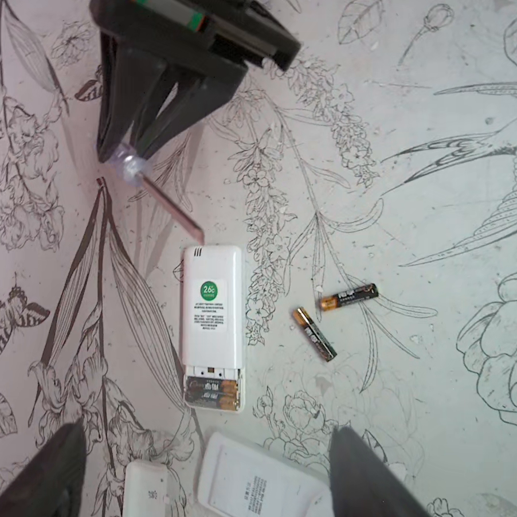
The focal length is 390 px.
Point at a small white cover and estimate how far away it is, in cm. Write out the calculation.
Location: (147, 502)
Edge pixels: (123, 500), (168, 502)
Apparent span = sqrt((168 - 123)^2 + (502 - 500)^2) = 45 px
Actual span: about 4.1 cm
Depth = focal length * actual span / apparent span = 390 * 4.1 / 45 = 35.5 cm
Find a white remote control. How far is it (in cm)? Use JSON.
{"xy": [211, 310], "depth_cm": 32.7}
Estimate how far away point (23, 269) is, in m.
0.434
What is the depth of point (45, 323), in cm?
41.1
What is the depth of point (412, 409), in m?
0.279
